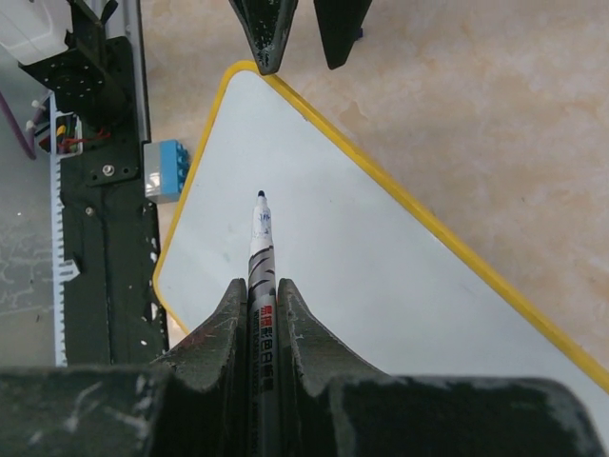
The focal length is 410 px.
Of the spot at pixel (127, 118) and the spot at pixel (199, 295), the camera is farther from the spot at pixel (127, 118).
The estimated depth of the spot at pixel (200, 233) from the camera is 33.0cm.
The camera depth at the spot at pixel (478, 342) is 21.4cm.
The estimated depth of the spot at pixel (602, 157) from the camera is 44.7cm.
